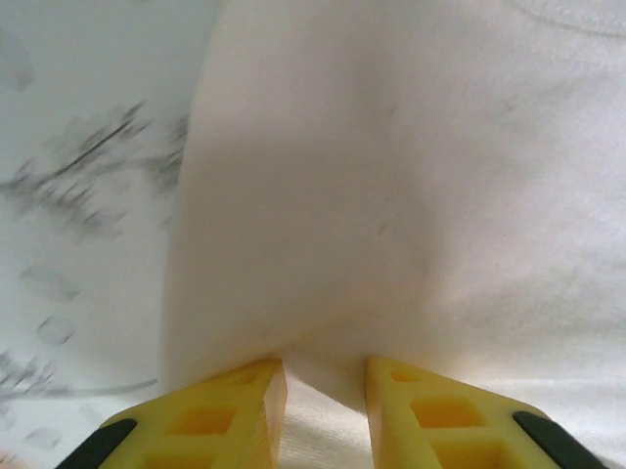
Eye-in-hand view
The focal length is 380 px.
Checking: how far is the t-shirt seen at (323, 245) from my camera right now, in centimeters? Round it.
About 8 centimeters.
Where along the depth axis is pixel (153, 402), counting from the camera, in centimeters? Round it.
About 7 centimeters.
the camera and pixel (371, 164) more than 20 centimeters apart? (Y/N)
N.
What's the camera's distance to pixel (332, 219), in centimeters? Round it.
About 8 centimeters.
